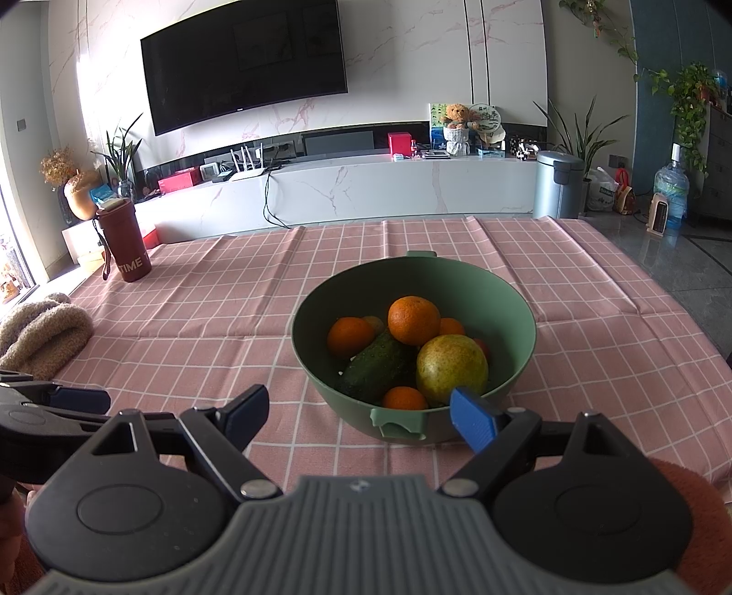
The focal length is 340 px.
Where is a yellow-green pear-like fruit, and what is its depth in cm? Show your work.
Position in the image: (451, 368)
Endpoints: (415, 376), (485, 356)
Apparent size = sqrt((485 - 415)^2 + (376 - 356)^2) = 73 px
True size ≈ 5.7 cm
Distance from the camera = focal length * true size / apparent size = 340 * 5.7 / 73 = 26.5 cm
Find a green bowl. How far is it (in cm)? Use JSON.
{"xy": [400, 281], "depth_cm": 35.0}
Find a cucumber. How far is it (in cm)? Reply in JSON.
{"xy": [377, 371], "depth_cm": 26.1}
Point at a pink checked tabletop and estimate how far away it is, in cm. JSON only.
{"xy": [228, 315], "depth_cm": 43.2}
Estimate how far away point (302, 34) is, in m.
1.339
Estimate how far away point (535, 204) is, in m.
1.506
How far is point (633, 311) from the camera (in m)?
0.349
